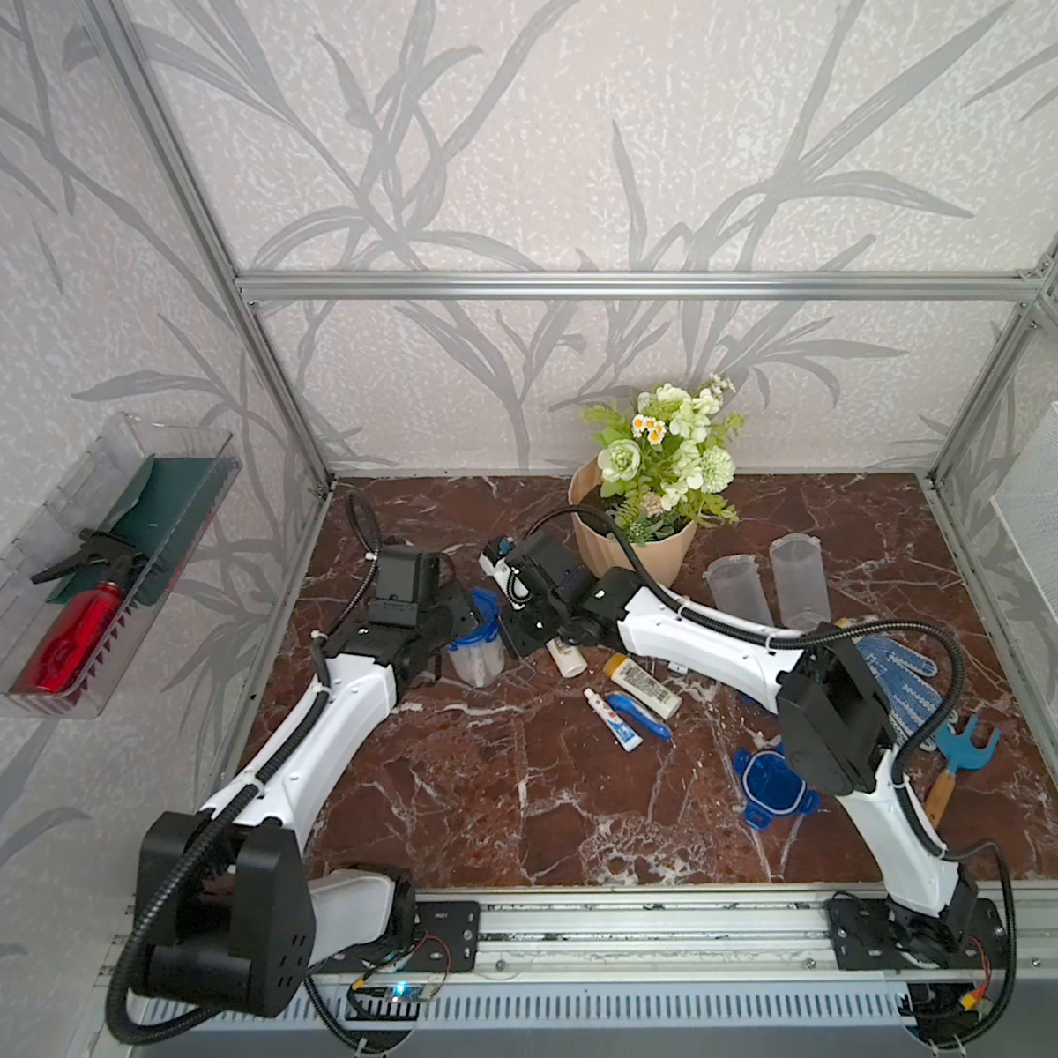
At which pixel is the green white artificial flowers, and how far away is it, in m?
(663, 468), 0.860 m
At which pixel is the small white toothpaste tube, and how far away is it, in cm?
(629, 740), 89.9 cm
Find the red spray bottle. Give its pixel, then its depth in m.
(68, 653), 0.592 m
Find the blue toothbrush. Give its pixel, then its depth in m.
(620, 703), 0.927 m
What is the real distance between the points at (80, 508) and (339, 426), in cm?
50.9
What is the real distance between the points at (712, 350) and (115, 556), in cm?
86.1
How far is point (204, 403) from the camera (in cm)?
92.9
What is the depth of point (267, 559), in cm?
110.3
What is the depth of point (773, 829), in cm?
83.4
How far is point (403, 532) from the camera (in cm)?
114.5
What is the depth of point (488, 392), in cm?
113.5
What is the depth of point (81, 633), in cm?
60.6
